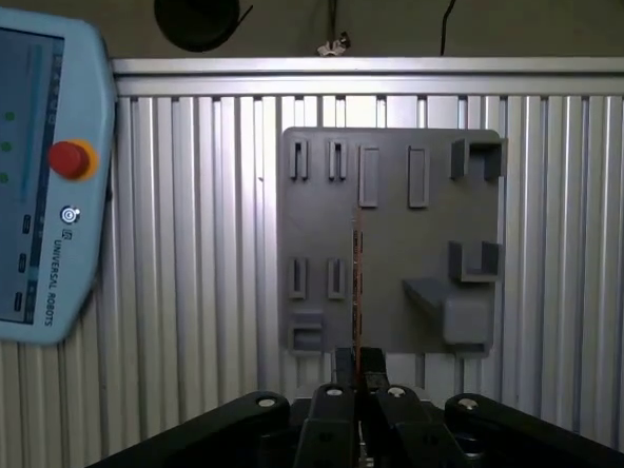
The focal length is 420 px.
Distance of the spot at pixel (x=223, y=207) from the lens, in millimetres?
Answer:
406 millimetres.
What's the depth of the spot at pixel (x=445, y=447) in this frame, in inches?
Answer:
3.4 inches.
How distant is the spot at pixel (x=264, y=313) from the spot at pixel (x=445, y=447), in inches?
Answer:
13.2 inches.
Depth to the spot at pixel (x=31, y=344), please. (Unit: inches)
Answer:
16.4 inches.
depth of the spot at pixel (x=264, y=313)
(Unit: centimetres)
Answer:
41.1 centimetres.
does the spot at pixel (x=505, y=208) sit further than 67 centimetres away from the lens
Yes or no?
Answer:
No.
